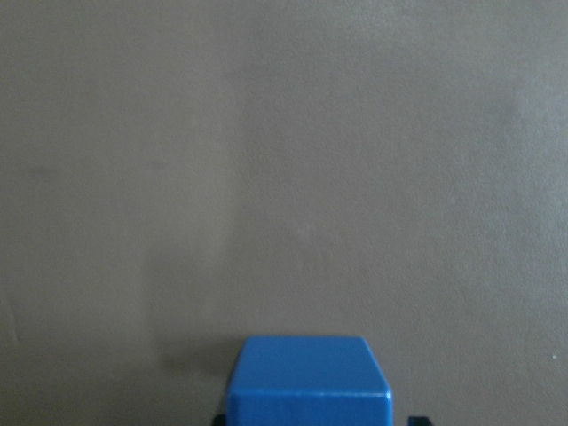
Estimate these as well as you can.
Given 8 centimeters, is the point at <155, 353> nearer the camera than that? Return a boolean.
False
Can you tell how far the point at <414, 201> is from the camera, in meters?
0.169 meters
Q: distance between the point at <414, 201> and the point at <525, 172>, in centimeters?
4.7 centimeters
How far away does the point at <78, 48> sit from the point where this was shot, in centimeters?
16.9 centimeters
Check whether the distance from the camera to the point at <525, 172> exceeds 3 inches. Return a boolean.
True
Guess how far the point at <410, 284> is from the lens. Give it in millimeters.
170 millimeters
